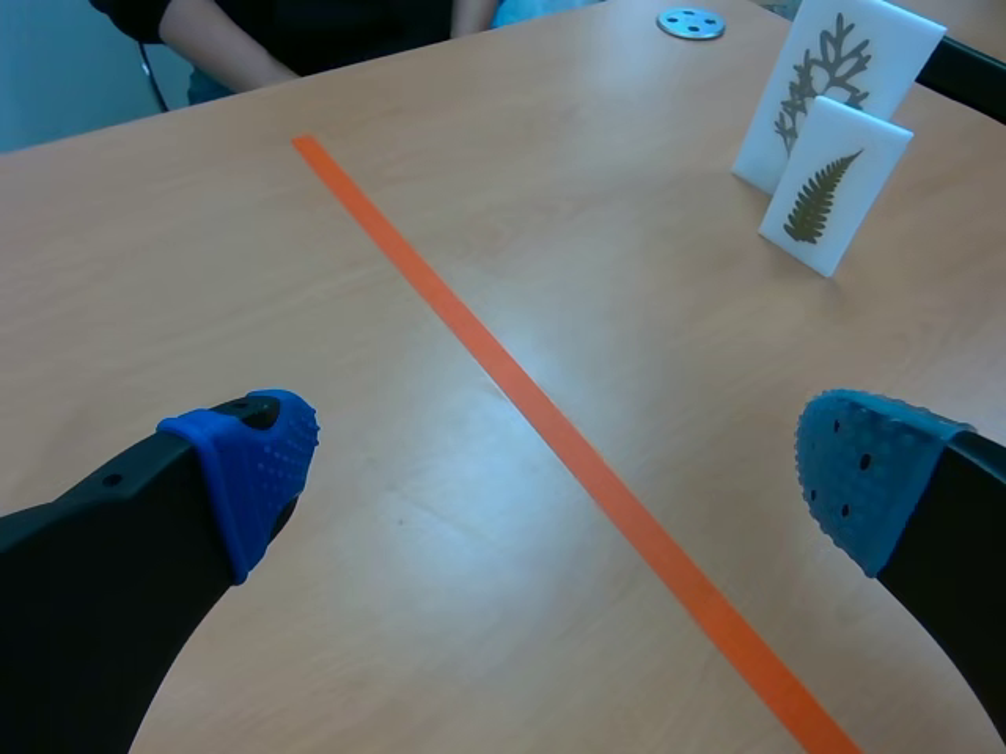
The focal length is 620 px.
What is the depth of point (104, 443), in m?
0.338
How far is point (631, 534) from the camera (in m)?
0.320
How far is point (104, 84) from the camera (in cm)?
90.7
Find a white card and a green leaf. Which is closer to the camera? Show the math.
White card: pixel (846, 153), depth: about 39.8 cm
Green leaf: pixel (808, 219), depth: about 44.0 cm
Depths: 39.8 < 44.0
Closer: white card
